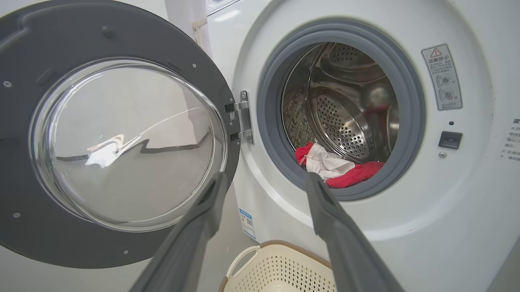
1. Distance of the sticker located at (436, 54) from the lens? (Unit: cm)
22.8
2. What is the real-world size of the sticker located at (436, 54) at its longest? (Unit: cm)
7.9
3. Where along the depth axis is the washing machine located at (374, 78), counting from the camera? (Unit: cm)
57.1
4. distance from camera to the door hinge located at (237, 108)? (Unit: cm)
48.2
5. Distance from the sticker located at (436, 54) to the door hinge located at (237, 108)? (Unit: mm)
366
